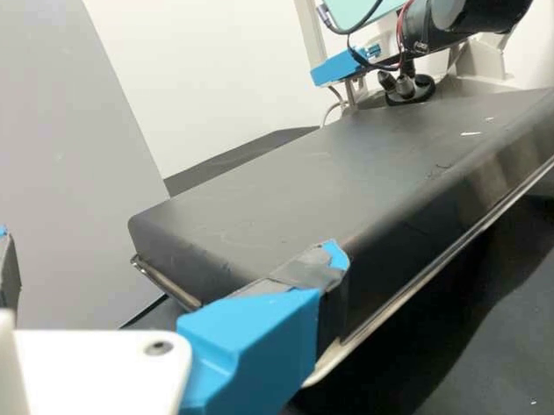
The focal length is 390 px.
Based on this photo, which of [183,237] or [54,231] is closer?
[183,237]

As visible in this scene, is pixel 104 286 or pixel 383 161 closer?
pixel 383 161

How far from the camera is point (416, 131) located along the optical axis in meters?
0.394

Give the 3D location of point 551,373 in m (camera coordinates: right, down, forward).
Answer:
(0.166, 0.100, 0.241)

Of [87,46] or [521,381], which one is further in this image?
[87,46]

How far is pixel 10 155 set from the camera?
38.0cm

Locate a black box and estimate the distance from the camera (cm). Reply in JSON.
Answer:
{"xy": [347, 199], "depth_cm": 27.9}

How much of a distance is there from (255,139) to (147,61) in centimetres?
50.1

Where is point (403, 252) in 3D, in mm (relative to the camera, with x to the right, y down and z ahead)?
(75, 27, 235)

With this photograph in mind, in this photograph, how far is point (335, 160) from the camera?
382 mm

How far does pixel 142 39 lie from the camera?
1305 millimetres

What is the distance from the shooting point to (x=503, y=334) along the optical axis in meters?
0.279

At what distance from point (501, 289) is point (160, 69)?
1297mm

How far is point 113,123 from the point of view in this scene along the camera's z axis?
44.6 cm

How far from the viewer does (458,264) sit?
36.8cm

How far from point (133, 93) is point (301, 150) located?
1.025m

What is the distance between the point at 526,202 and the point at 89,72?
49.4cm

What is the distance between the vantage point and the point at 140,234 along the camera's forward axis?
385 millimetres
